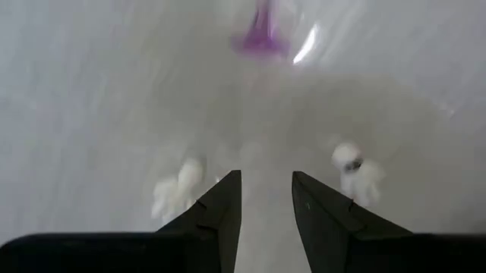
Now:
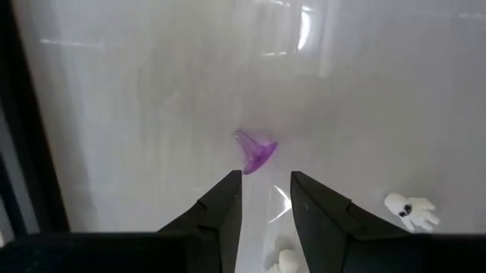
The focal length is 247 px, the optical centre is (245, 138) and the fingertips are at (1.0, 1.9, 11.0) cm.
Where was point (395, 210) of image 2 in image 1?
[341, 158]
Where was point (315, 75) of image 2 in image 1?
out of view
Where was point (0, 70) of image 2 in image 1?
out of view
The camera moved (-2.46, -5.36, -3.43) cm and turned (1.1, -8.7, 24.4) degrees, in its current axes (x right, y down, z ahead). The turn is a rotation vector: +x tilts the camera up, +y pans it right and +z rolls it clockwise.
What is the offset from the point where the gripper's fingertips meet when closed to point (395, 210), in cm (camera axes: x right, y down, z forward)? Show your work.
Match in image 1: (341, 158)
Lens distortion: small
Without the rotation = (341, 158) rotated by (-1.1, 8.7, -24.4) degrees = (387, 111)
Parallax in y = 111 - 210 = -99 px
Pixels from centre = 111 - 138 = -27 px
Depth = (focal length × move down - pixels from centre × move ahead) / parallax = (247 × (-5.36) - (-27) × (-3.43)) / (-99) = (-1323.92 - 92.61) / (-99) = -1416.53 / (-99) = 14.3 cm
Right of the camera = (x - centre x) × depth / focal length = (395 - 245) × 14.3 / 247 = 8.7 cm
Down from the camera = (y - centre y) × depth / focal length = (210 - 138) × 14.3 / 247 = 4.2 cm
From the fingertips = (right, down, depth) - fingertips = (8.7, 4.2, 14.3) - (1.0, 1.9, 11.0) = (7.7, 2.3, 3.3) cm
Between the fingers? no
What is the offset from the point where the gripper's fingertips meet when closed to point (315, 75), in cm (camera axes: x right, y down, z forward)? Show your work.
Match in image 1: out of view, so can't triangulate
Depth by eye ≈ 12.5 cm
Right of the camera = (x - centre x) × depth / focal length = (315 - 245) × 12.5 / 247 = 3.5 cm
Down from the camera = (y - centre y) × depth / focal length = (75 - 138) × 12.5 / 247 = -3.2 cm
From the fingertips = (right, down, depth) - fingertips = (3.5, -3.2, 12.5) - (1.0, 1.9, 11.0) = (2.5, -5.1, 1.5) cm
Between the fingers? no
